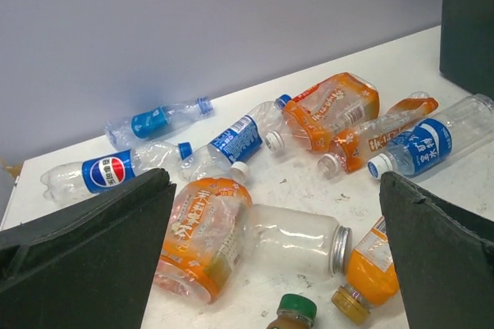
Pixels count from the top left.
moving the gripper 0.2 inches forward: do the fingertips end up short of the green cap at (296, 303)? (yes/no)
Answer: Yes
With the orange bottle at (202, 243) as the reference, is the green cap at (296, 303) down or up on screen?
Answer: down
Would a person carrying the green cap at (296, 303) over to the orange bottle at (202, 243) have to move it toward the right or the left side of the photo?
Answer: left
